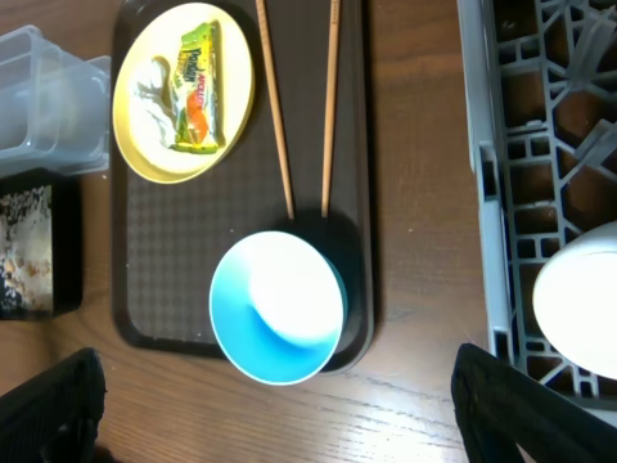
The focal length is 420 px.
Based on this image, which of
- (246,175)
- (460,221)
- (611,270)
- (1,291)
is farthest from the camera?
(1,291)

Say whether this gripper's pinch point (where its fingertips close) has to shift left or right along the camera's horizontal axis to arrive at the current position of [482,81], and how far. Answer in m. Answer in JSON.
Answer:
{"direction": "right", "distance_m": 0.098}

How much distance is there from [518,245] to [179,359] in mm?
329

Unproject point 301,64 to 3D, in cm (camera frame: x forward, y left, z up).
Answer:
(37.3, 0.7, 14.9)

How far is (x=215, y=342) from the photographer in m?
0.404

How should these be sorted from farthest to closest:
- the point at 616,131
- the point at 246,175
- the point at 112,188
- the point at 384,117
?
the point at 112,188, the point at 246,175, the point at 384,117, the point at 616,131

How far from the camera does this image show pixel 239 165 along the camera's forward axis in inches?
15.71

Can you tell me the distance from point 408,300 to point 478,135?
0.151 metres

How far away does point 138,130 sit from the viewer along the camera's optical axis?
0.445 meters

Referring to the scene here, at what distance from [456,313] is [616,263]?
0.157 metres

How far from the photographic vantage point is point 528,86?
301 millimetres

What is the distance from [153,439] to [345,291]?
0.937ft

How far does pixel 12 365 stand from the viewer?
0.546m

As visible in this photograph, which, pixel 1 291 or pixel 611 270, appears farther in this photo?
pixel 1 291

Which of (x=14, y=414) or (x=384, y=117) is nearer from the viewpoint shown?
(x=14, y=414)

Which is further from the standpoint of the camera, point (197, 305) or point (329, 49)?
point (197, 305)

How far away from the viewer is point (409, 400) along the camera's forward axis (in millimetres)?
330

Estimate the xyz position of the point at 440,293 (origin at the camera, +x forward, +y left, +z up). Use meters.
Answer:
(0.324, -0.098, -0.047)

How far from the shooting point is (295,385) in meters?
0.370

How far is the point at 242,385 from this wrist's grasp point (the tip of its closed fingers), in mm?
322

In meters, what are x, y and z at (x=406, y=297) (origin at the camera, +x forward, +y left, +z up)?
(0.333, -0.076, -0.052)

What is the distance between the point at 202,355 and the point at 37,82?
0.319m

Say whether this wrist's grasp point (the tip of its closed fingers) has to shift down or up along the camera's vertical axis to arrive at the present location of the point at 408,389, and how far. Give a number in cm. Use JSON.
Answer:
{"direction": "down", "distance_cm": 8.7}

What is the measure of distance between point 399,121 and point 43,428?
0.321 meters

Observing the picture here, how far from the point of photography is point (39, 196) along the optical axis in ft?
1.736

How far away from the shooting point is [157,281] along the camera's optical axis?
438mm

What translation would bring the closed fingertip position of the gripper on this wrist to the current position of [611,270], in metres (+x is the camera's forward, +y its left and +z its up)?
(0.076, -0.125, 0.019)
